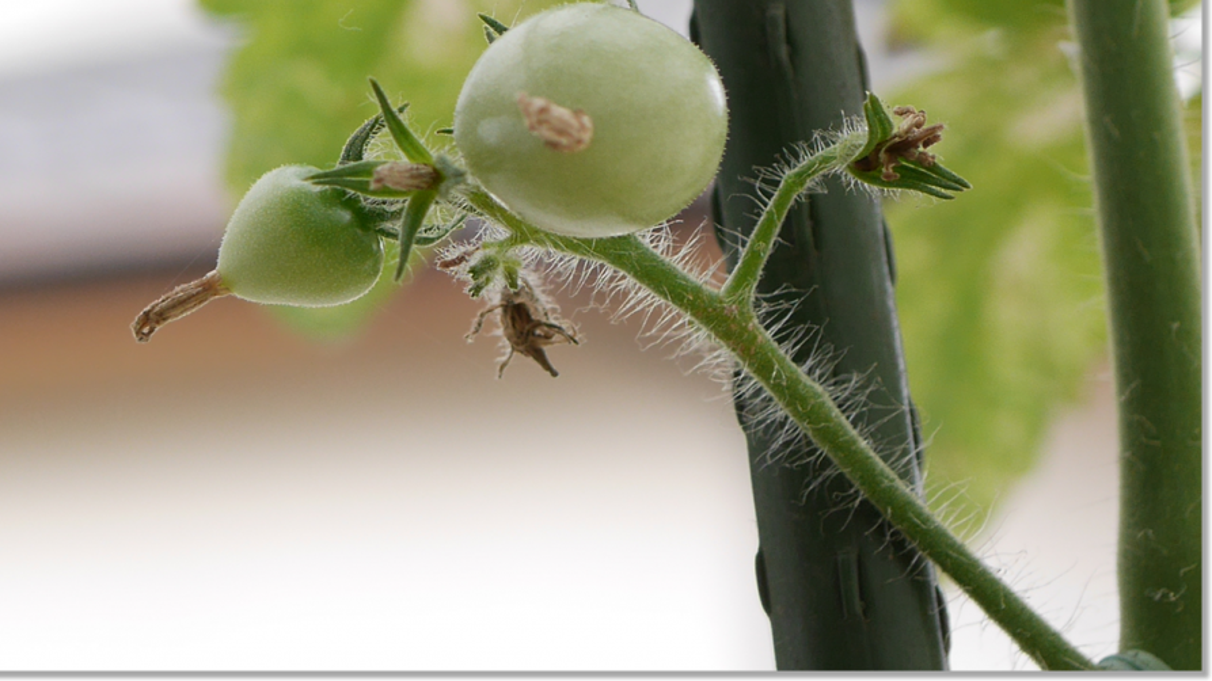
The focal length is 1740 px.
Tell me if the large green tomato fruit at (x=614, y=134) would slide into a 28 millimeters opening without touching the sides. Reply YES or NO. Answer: YES
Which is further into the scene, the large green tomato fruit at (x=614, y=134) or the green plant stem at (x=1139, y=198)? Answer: The green plant stem sits farther back.
